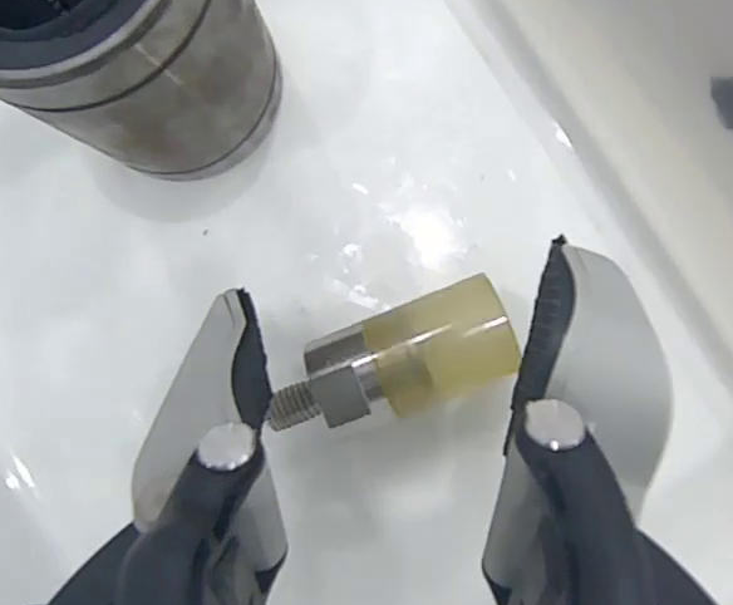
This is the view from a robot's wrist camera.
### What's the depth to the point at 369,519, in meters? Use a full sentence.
Seen from the camera, the point at 369,519 lies at a depth of 0.156 m.

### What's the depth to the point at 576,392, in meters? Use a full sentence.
Seen from the camera, the point at 576,392 lies at a depth of 0.094 m.

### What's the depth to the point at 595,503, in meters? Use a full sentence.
Seen from the camera, the point at 595,503 lies at a depth of 0.076 m.

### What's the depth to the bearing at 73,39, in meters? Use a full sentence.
Seen from the camera, the bearing at 73,39 lies at a depth of 0.089 m.

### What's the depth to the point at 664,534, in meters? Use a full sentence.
Seen from the camera, the point at 664,534 lies at a depth of 0.149 m.

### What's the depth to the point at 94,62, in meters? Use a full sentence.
Seen from the camera, the point at 94,62 lies at a depth of 0.089 m.

